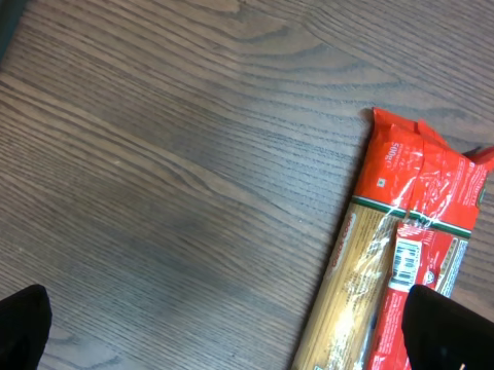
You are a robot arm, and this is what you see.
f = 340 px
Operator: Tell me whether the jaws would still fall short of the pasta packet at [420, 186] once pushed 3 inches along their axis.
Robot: yes
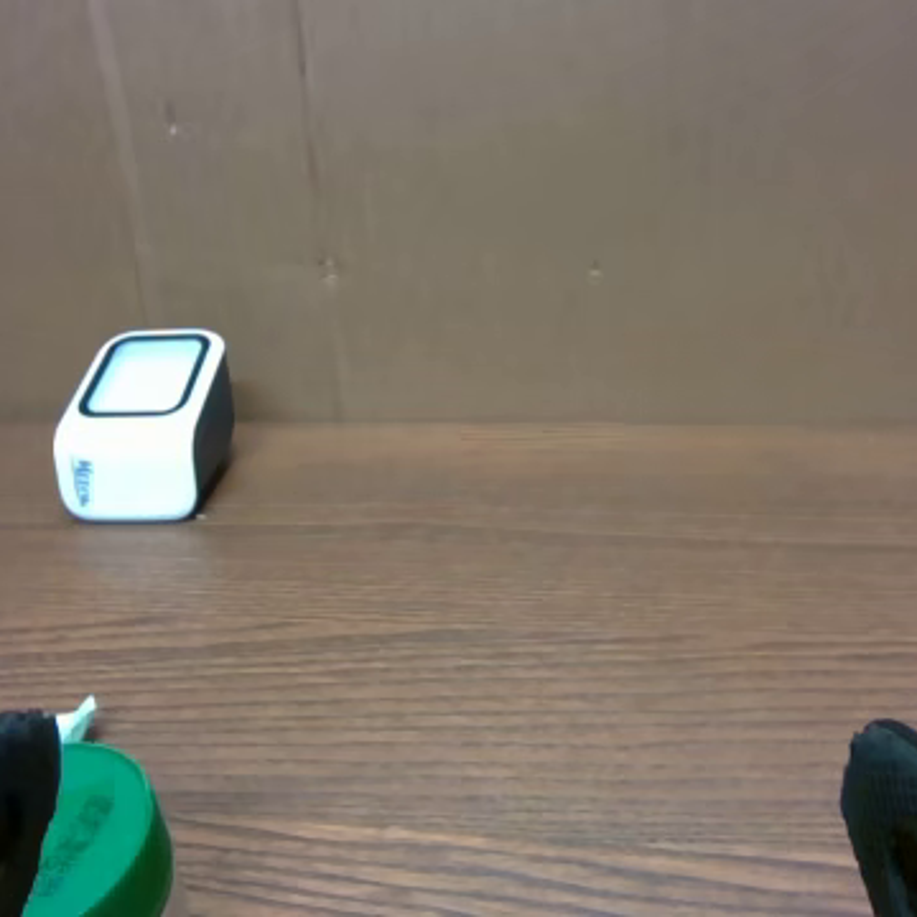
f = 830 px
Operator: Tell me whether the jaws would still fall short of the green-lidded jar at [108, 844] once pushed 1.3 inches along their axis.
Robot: yes
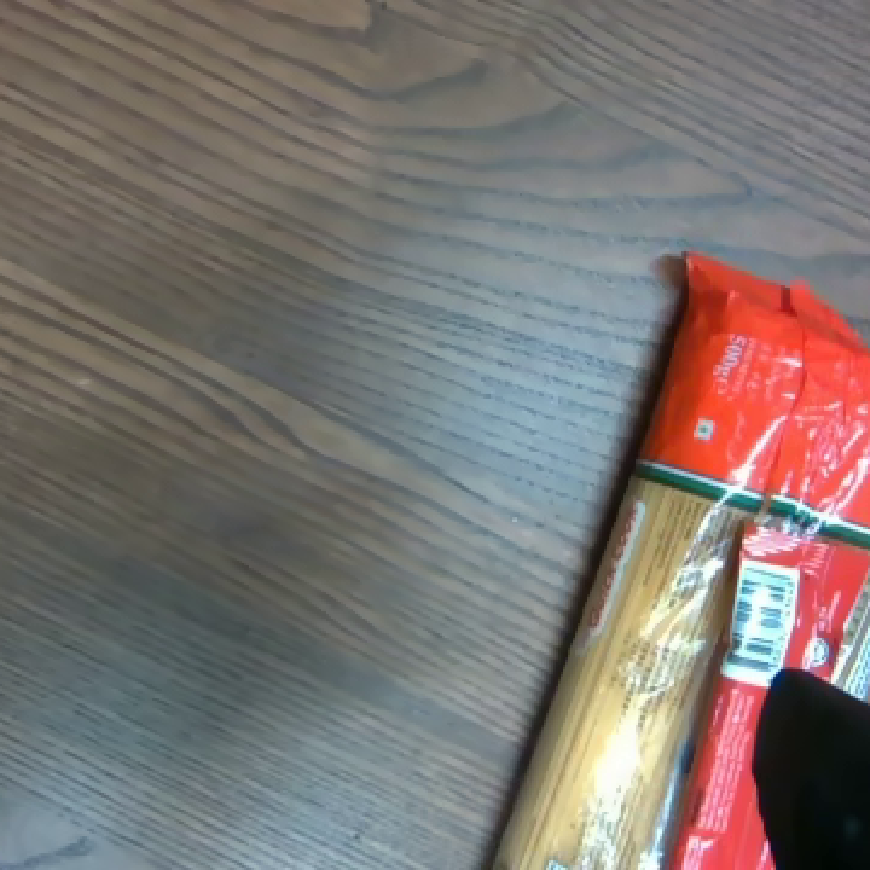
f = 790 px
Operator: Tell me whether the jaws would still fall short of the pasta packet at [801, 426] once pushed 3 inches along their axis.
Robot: yes
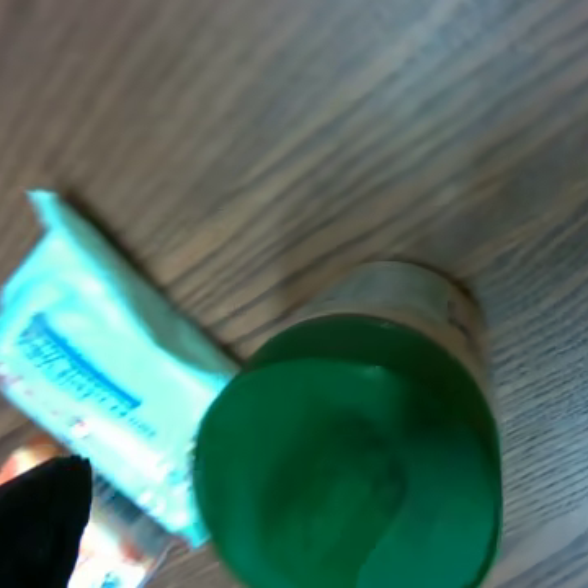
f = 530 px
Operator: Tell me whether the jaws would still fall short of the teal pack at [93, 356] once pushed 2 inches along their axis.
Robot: yes
